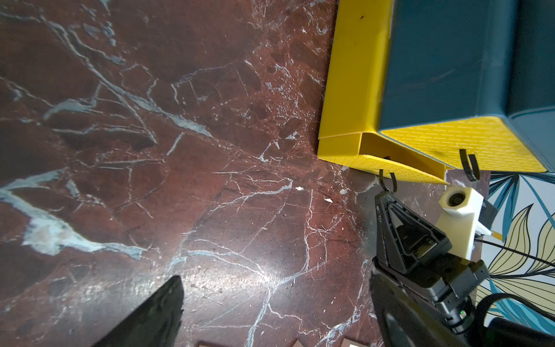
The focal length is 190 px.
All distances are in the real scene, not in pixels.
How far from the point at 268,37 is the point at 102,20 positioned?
0.133m

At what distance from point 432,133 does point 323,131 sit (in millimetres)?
98

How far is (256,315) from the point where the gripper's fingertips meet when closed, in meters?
0.146

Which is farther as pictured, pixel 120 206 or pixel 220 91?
pixel 220 91

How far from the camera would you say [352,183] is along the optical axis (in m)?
0.272

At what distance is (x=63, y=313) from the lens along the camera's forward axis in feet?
0.434

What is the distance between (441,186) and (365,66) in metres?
0.378

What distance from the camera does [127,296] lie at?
150mm

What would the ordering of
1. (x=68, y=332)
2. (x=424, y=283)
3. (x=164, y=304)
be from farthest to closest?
(x=424, y=283) > (x=68, y=332) > (x=164, y=304)

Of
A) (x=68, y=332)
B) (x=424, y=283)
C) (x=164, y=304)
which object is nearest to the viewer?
(x=164, y=304)

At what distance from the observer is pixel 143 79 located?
0.149 meters

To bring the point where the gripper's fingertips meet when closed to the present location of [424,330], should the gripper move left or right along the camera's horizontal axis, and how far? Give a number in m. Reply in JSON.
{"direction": "right", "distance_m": 0.047}

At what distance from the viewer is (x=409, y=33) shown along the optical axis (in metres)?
0.152

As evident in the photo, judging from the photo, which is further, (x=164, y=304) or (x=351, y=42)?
(x=351, y=42)

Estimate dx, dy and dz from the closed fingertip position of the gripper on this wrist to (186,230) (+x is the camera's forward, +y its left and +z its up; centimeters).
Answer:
(7.3, 7.9, 0.4)

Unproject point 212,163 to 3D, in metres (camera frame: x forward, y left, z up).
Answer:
(0.177, 0.059, 0.008)

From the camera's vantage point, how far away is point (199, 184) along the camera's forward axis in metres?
0.172

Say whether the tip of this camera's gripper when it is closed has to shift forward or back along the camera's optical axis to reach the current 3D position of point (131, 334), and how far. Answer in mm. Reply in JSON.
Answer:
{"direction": "back", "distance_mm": 33}

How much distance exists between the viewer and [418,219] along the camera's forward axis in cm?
22.0

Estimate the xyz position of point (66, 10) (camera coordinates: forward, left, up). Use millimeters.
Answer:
(126, 137, 99)

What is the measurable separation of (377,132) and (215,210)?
0.157m

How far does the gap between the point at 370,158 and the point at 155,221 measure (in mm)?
199

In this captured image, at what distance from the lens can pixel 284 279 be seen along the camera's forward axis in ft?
0.729

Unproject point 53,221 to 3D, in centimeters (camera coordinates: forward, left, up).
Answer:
(12.8, 14.8, -3.0)

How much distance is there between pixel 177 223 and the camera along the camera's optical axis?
0.165m

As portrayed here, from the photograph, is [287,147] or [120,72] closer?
[120,72]

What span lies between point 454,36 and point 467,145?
82mm
